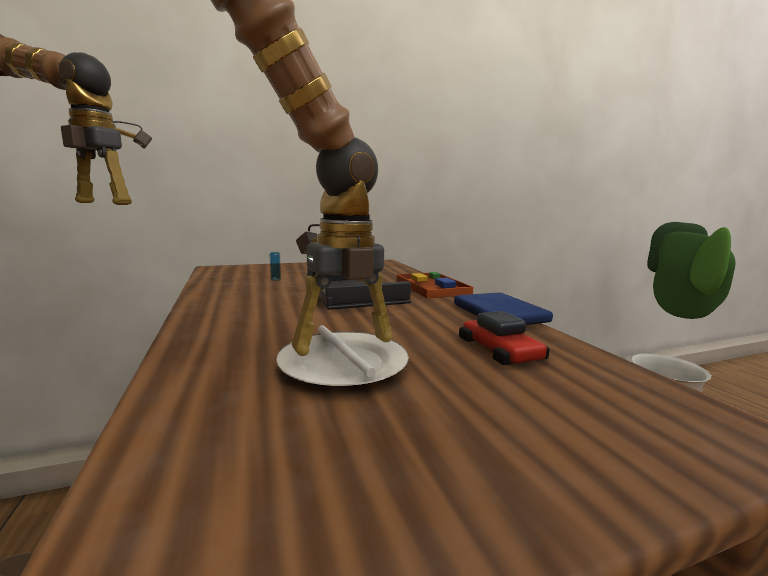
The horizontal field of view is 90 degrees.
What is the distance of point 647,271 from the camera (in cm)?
209.4

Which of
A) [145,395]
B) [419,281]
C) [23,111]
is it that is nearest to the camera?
[145,395]

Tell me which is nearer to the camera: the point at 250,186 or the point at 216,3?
the point at 216,3

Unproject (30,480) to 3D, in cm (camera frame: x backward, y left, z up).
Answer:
(-119.9, 110.3, -60.0)

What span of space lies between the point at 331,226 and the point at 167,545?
313mm

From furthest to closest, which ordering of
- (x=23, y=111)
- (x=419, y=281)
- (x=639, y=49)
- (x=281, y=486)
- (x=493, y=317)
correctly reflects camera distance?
1. (x=639, y=49)
2. (x=23, y=111)
3. (x=419, y=281)
4. (x=493, y=317)
5. (x=281, y=486)

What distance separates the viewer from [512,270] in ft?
5.825

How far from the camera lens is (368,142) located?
141.5cm

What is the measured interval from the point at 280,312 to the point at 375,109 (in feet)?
3.213

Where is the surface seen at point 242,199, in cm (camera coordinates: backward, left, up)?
(-131.1, 48.2, 30.2)

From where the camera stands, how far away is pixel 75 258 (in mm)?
1185

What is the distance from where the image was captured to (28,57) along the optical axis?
666mm

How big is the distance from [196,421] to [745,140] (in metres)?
2.958

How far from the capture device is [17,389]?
1209 mm

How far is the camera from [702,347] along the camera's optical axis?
92.42 inches

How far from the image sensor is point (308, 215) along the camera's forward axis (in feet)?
4.591

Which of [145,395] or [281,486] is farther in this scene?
[145,395]

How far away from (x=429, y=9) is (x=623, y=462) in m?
1.560

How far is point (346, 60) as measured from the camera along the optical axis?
1326 millimetres

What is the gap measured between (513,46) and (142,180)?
4.759 feet

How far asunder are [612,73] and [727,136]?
0.911 meters

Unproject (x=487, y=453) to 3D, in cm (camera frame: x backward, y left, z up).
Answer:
(-33.9, -9.1, -14.6)

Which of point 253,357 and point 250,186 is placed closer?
point 253,357
